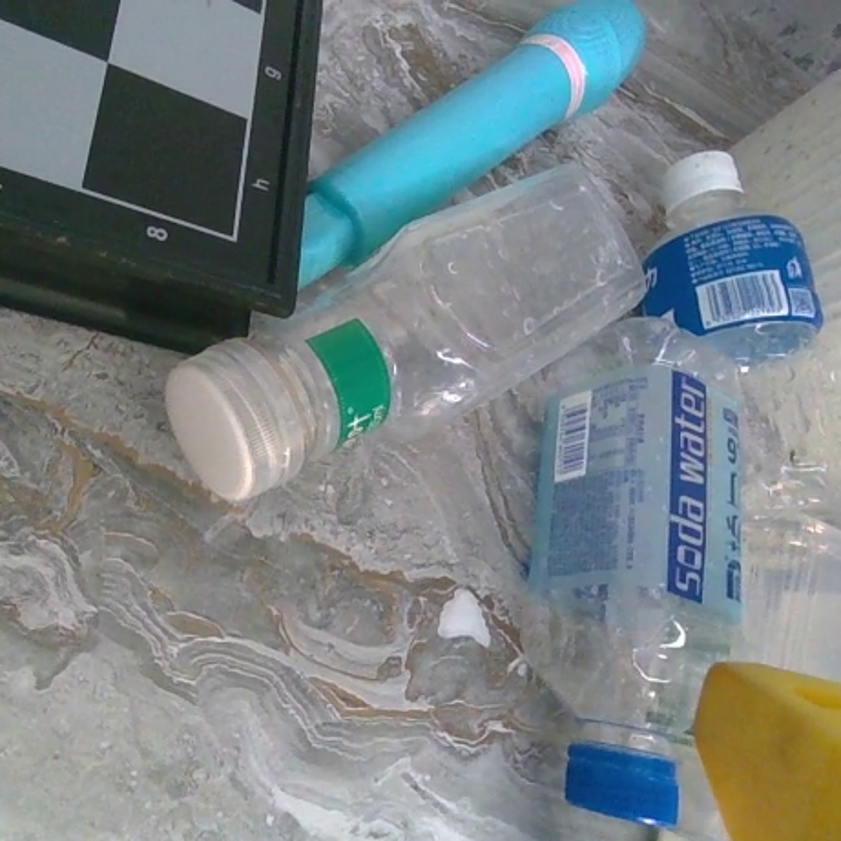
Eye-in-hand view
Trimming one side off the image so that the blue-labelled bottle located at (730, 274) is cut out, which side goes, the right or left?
right
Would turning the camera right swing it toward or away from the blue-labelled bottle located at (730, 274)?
toward
